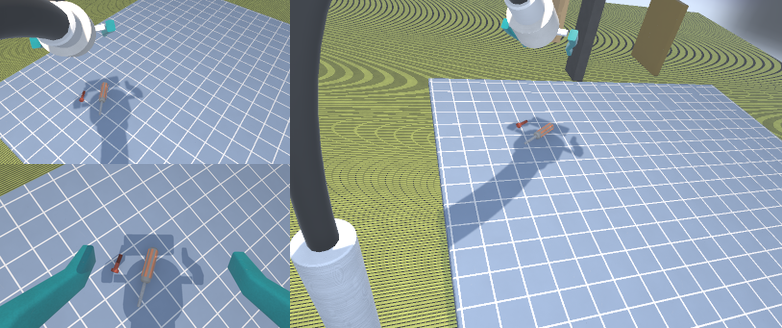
Along the optical axis, what's the offset from pixel <45, 201> to pixel <3, 193> in cm? No need to be exact. Just the number.
Answer:
88
camera to pixel <52, 192> distance pls
(Unit: cm) No need to be exact. Just the number.
Answer:
35
If I'm looking through this camera, how far away is the bolt at pixel <117, 264> in cm? No need to be exact. Just the number.
Answer:
32
Camera distance of the screwdriver at pixel <148, 270> in cm? No need to be exact. Just the number.
Answer:
32
Depth reading at pixel <208, 303> in cm? No need to be exact. Just the number.
Answer:
34
Let me check the distance from the bolt at pixel <117, 264> to the screwdriver at pixel <148, 270>. (Unit: cm) No need to be exact. Just the number.
Answer:
6
How far is pixel <62, 213> from where the picture was taken in cm? No need to be exact. Just the number.
Answer:
34
